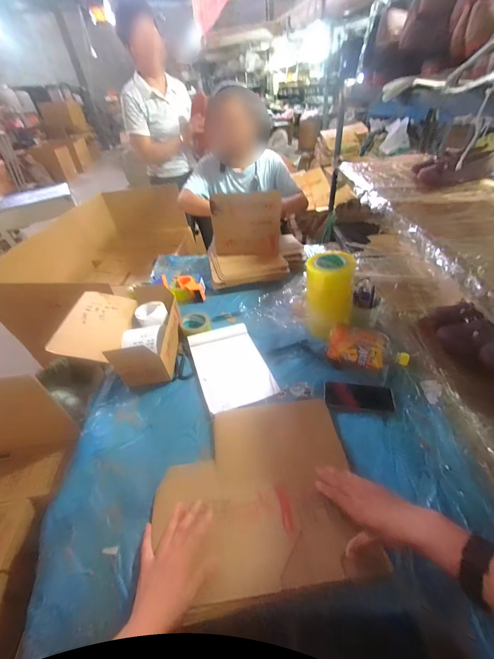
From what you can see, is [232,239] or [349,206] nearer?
[232,239]

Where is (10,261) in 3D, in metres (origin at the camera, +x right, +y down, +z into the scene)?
(-1.010, -0.288, 1.131)

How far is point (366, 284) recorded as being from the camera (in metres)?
0.851

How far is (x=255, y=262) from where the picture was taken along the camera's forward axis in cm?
112.5

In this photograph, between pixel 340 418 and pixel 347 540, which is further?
pixel 340 418

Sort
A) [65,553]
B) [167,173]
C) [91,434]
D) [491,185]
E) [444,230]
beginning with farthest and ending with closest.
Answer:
[167,173] > [491,185] > [444,230] > [91,434] > [65,553]

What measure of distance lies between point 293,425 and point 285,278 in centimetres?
65.8

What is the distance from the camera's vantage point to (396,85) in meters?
0.697

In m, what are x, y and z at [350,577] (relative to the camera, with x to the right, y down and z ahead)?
(0.168, 0.401, 0.428)

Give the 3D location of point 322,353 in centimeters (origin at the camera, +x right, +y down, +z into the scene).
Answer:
(22.5, 7.1, 79.0)

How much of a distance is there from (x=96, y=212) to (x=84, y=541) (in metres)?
1.886

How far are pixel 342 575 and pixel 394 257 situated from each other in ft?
3.976

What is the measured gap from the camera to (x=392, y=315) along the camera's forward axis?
901mm

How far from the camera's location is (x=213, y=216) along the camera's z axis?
3.523ft

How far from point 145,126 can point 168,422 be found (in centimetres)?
169.0

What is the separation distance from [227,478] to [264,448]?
9.5cm

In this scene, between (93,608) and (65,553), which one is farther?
(65,553)

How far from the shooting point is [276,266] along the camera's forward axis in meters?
1.097

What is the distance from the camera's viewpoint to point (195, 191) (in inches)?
47.97

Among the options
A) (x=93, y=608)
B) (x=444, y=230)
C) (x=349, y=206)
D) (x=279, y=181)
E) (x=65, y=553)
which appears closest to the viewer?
(x=93, y=608)

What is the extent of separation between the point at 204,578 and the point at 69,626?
0.722 ft

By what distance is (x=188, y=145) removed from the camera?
1.613 meters

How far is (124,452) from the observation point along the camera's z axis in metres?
0.597
